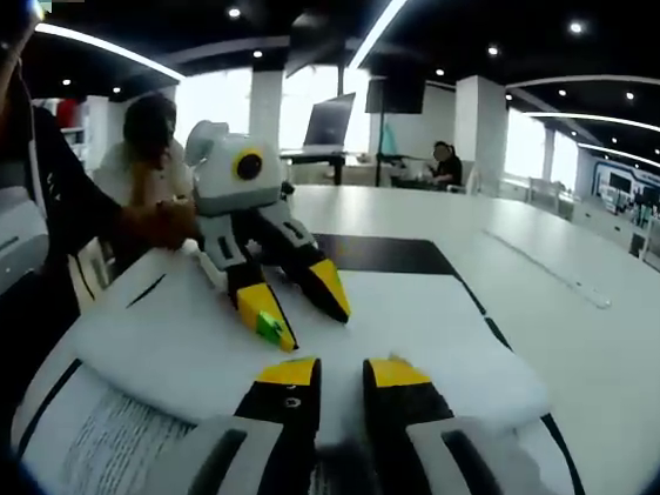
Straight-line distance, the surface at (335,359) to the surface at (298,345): 0.03 m.
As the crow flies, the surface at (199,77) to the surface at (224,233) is 5.46 m.
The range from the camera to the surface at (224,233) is 0.19 m.
